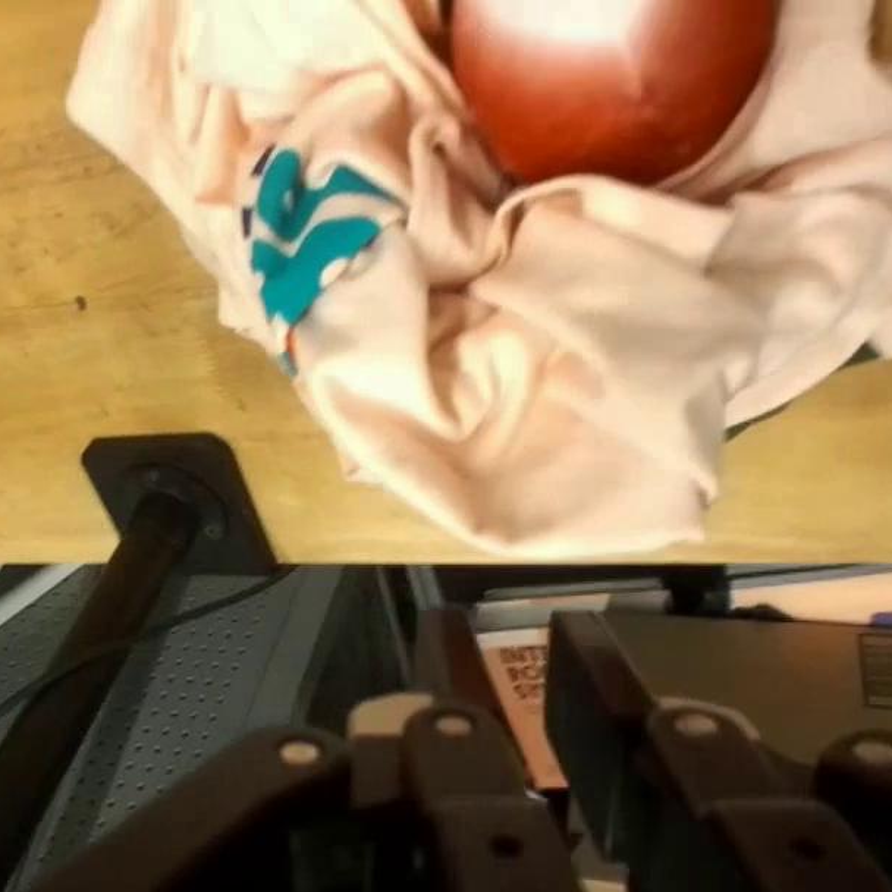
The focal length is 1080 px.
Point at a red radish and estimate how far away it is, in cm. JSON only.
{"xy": [621, 88], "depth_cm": 26.3}
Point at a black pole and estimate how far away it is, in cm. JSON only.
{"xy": [173, 505], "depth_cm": 48.9}
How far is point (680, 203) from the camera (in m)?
0.259
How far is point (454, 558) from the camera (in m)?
0.485
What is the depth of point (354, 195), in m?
0.285
